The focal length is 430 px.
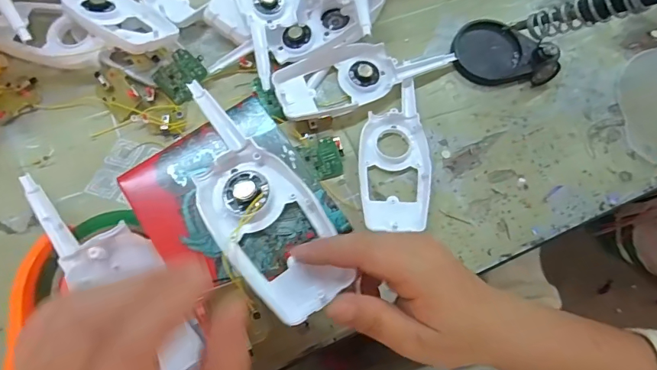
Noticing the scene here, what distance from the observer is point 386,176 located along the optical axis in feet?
1.240

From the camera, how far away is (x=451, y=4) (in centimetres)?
43.7

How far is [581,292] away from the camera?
101.9 cm

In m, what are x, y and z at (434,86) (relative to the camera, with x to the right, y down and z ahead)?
(0.098, -0.092, 0.403)

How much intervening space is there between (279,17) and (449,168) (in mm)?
207

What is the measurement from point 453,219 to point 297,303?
7.02 inches

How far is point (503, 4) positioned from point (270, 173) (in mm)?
315

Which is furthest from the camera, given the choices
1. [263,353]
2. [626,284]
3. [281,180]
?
[626,284]

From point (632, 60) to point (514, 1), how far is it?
0.124 m

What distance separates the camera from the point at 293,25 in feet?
1.314

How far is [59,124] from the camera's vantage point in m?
0.393

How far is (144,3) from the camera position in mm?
409

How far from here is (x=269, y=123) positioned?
0.291 m

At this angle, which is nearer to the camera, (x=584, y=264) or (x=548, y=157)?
(x=548, y=157)

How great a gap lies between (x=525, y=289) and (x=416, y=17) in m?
0.315

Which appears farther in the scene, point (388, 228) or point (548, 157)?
point (548, 157)

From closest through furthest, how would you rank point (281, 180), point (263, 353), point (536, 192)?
point (281, 180)
point (263, 353)
point (536, 192)

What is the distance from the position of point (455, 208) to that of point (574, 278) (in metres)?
0.830

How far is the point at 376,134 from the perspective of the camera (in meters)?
0.384

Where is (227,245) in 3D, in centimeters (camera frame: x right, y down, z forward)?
(-5.8, 3.5, 25.0)

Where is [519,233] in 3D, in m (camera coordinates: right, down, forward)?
(0.160, 0.041, 0.365)

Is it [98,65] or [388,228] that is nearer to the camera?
[388,228]

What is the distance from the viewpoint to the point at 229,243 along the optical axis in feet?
0.828
